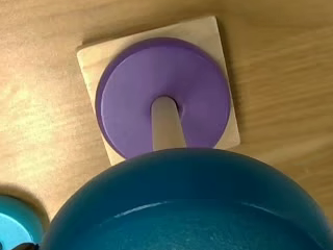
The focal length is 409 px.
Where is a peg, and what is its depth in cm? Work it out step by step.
Position in the image: (168, 129)
Edges: (152, 124), (180, 122)
Apparent size = sqrt((180 - 152)**2 + (124 - 122)**2) = 28 px
Real size ~ 1.3 cm
Depth = focal length * real size / apparent size = 409 * 1.3 / 28 = 19.0 cm
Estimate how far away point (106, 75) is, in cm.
22.3
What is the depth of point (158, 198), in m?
0.072
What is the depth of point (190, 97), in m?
0.228
